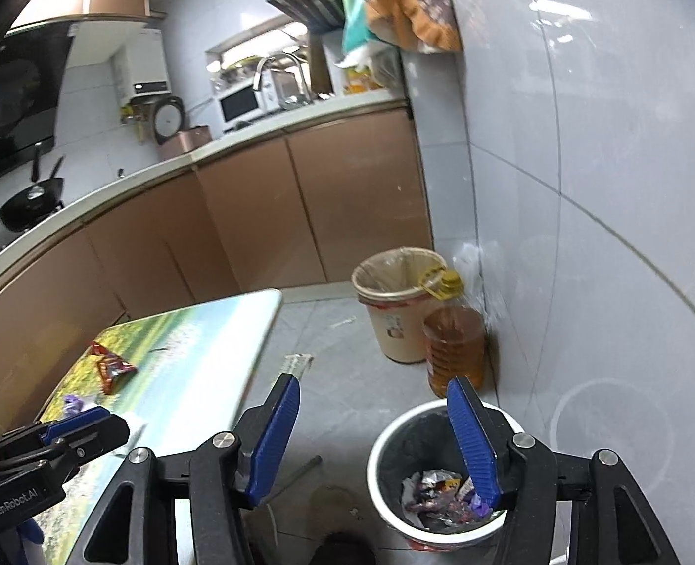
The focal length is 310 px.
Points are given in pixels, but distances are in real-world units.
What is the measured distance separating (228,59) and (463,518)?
7.500ft

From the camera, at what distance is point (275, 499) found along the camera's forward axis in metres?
0.59

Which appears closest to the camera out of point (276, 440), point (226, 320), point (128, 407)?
point (276, 440)

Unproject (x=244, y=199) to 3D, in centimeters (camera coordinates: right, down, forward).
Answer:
(-42.5, -34.2, 117.5)

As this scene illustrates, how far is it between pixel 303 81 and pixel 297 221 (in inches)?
32.75

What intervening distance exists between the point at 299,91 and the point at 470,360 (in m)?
1.59

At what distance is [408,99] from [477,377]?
0.81m

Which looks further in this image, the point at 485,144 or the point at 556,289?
the point at 485,144

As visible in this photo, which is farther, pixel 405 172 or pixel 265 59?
pixel 265 59

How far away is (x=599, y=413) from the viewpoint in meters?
0.18

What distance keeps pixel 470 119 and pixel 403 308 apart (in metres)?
0.53

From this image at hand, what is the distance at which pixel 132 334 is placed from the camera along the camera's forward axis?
1.783 ft

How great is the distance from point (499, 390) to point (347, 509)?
1.561 feet

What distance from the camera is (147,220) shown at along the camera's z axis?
89.8 centimetres

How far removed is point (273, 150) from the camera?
1050 mm

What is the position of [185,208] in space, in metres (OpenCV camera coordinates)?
(-0.660, -0.306, 1.093)

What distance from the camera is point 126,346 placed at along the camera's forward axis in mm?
509

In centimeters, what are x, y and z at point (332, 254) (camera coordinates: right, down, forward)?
(-6.2, -11.5, 123.4)

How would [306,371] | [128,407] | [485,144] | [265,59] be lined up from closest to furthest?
[128,407] → [485,144] → [306,371] → [265,59]

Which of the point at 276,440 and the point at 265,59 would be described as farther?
the point at 265,59

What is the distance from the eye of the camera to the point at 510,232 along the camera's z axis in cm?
48.9

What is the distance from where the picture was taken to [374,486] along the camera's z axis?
1.186 ft

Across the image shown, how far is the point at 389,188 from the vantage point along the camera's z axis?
1047 millimetres
